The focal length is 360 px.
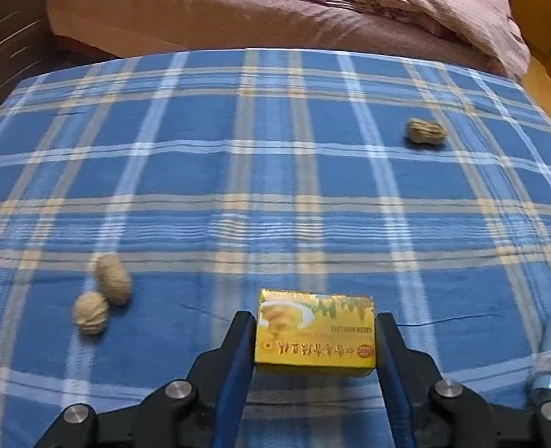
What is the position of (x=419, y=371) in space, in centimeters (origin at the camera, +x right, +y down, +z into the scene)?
(3.7, 3.9, 8.2)

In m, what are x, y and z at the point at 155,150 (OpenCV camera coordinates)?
(-0.077, -0.046, 0.216)

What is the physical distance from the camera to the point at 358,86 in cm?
27.7

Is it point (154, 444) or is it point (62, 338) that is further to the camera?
point (62, 338)

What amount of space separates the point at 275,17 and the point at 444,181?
749mm

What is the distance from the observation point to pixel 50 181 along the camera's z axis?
0.650 ft

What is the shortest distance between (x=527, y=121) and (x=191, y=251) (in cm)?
32.3

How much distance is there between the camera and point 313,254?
0.172m

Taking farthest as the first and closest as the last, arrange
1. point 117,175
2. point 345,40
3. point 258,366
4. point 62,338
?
point 345,40, point 117,175, point 62,338, point 258,366

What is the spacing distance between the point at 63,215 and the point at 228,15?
2.750ft

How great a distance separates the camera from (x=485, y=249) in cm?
17.6

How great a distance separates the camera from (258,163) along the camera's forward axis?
210 millimetres

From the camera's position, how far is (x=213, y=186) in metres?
0.197

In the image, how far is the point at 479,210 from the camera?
194 millimetres

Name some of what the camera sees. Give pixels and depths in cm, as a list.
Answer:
- yellow box (316, 331): 11.1 cm
- single peanut (425, 132): 22.4 cm
- blue plaid cloth (265, 195): 19.5 cm

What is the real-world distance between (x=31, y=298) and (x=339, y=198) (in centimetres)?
17.5

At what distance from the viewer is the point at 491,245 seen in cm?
17.8

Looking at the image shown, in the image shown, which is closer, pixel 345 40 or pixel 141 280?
pixel 141 280
